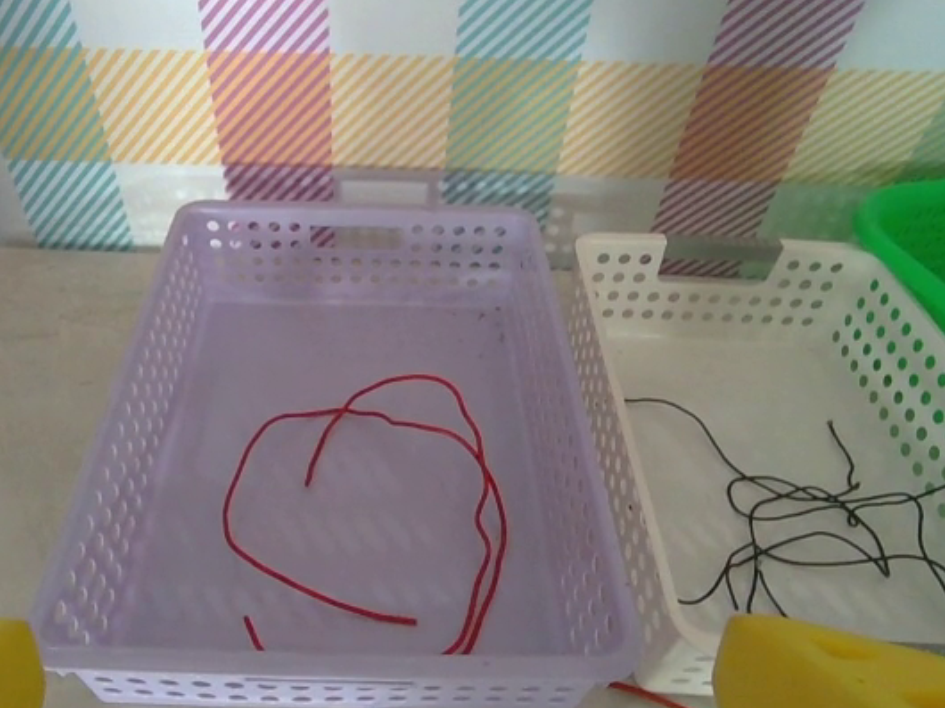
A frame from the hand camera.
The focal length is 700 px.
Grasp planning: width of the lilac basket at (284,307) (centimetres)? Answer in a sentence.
The width across the lilac basket at (284,307) works out to 25.0 cm.
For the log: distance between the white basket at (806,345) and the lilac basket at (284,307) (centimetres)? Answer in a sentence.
The direct distance between the white basket at (806,345) and the lilac basket at (284,307) works out to 39.3 cm.
